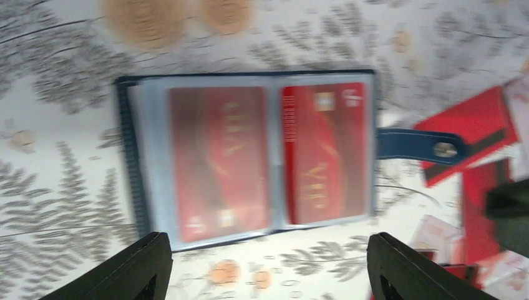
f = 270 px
[request] With pixel x growing to the right, is the red credit card at column 476, row 119's x-coordinate smaller or larger than the gripper's in the camera image?
[reply] Larger.
[request] If motion from the red VIP card at column 217, row 114's position to the red credit card at column 476, row 119's position continued one more equal step, would it end up to the right or left of the red credit card at column 476, row 119?
[reply] Right.
